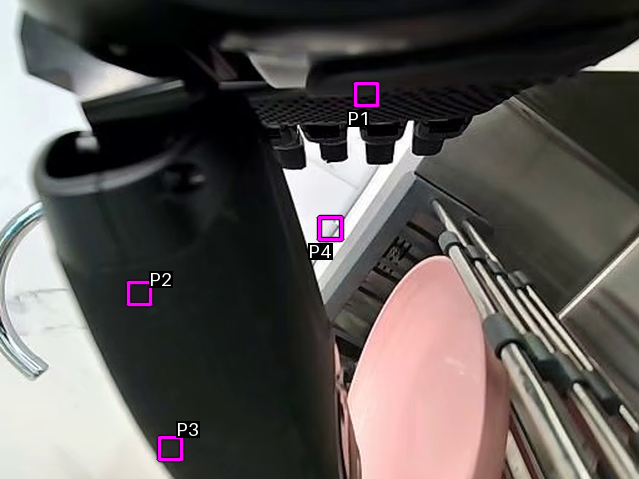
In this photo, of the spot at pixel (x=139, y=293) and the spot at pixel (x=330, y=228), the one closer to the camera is the spot at pixel (x=139, y=293).
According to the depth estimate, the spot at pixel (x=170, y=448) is 2.6 inches from the camera.
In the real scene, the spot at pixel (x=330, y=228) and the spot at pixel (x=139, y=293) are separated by 18.5 inches, point to point.
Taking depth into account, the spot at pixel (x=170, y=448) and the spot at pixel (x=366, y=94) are 2.6 inches apart.
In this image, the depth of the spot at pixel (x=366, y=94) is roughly 2.3 inches.
